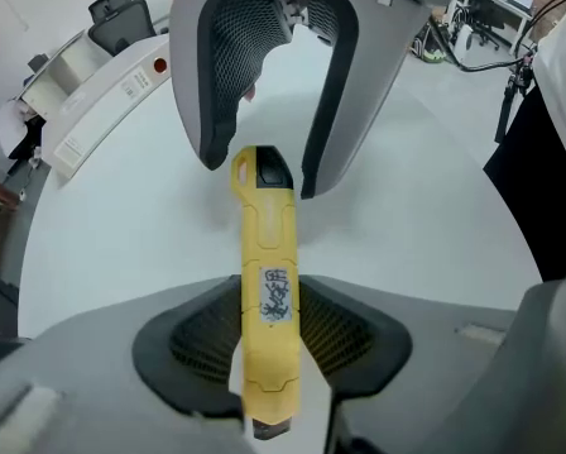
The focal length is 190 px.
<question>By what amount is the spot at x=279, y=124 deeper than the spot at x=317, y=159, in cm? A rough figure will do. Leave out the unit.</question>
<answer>9</answer>
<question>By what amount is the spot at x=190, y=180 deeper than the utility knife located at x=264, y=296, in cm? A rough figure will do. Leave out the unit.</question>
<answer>5</answer>
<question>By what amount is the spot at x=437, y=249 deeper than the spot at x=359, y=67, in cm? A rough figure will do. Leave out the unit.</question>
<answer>7</answer>
